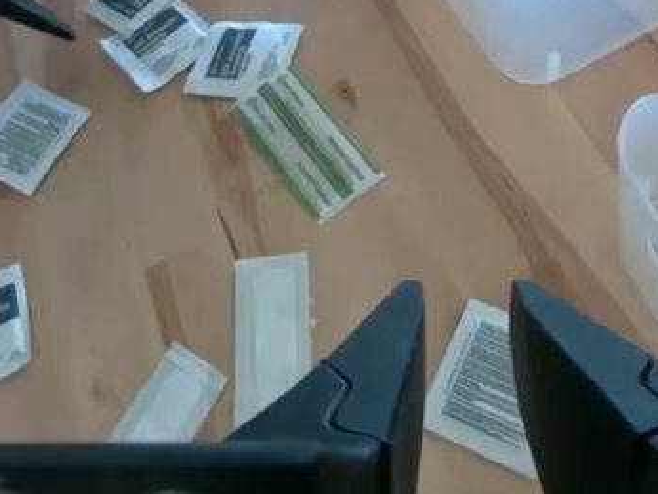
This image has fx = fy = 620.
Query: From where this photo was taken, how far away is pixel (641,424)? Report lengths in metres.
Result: 0.059 m
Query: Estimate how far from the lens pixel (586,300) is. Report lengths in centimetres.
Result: 24.9 cm
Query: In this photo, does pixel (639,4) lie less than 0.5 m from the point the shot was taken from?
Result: Yes
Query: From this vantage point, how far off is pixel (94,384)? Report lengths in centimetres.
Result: 30.2 cm
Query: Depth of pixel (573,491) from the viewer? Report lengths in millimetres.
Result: 77 mm
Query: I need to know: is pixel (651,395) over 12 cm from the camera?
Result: No
